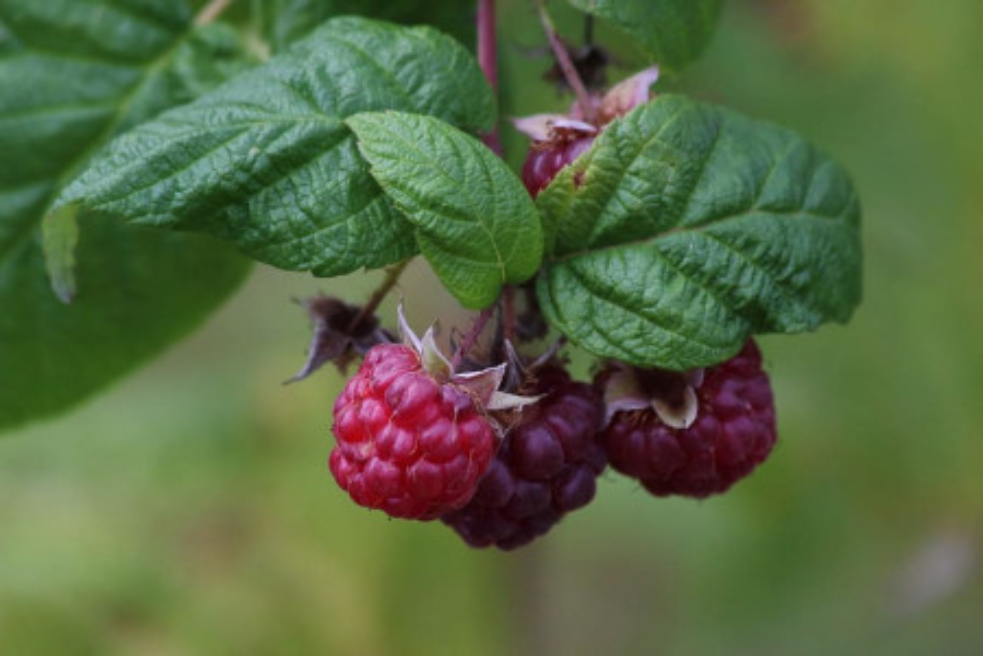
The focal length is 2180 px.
What's the end-to-end length of the raspberry at pixel [538, 466]? Round it.
Answer: 2 cm.
I'd like the distance from the camera to the green leaf at pixel [291, 149]. Round it.
Answer: 22 cm.
Any idea how wide the green leaf at pixel [291, 149] is? Round it.
Answer: 2 cm.
